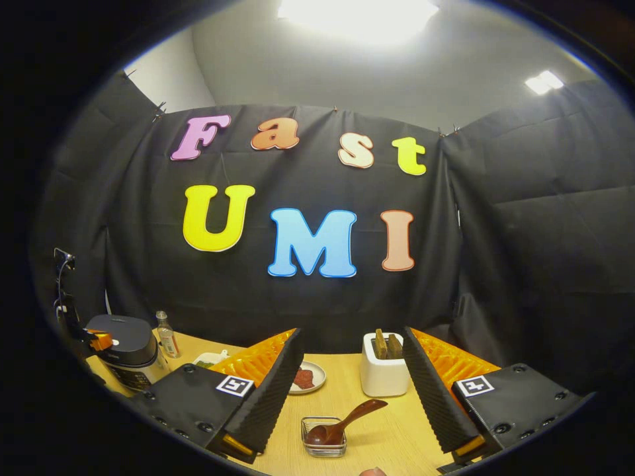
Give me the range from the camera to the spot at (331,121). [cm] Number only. 102.7
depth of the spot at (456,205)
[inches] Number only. 36.9
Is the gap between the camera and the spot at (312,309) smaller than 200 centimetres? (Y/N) Y
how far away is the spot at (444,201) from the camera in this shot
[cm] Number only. 96.5
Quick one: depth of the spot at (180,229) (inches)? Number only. 32.3
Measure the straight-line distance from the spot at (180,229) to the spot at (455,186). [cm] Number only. 140.7
